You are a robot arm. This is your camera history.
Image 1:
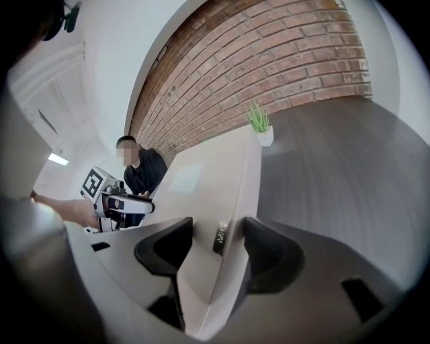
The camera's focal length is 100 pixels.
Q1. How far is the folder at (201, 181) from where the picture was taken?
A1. 12.6 centimetres

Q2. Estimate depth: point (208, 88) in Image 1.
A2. 49.1 centimetres

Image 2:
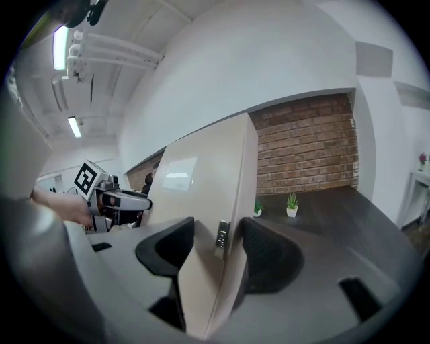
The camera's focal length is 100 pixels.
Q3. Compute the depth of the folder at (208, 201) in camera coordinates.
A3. 10.6 centimetres

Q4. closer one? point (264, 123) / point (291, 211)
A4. point (291, 211)

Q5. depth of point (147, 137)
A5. 139.6 centimetres

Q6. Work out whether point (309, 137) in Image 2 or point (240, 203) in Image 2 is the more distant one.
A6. point (309, 137) in Image 2

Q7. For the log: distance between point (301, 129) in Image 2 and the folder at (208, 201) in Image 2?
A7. 81.9 centimetres

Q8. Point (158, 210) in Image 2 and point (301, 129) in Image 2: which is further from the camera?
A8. point (301, 129) in Image 2

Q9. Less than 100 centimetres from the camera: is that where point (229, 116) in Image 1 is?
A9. yes

